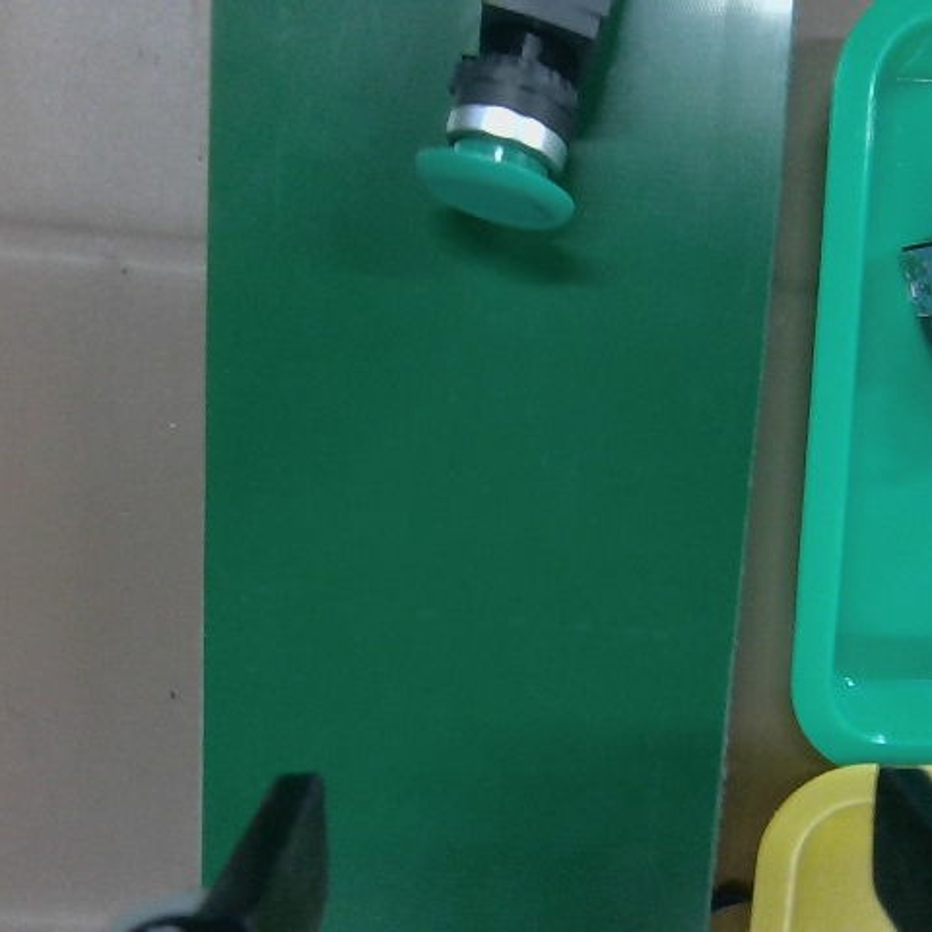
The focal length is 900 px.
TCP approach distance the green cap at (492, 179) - 61 mm
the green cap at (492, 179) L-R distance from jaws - 21 mm to the left
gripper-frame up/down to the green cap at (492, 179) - 121 mm up
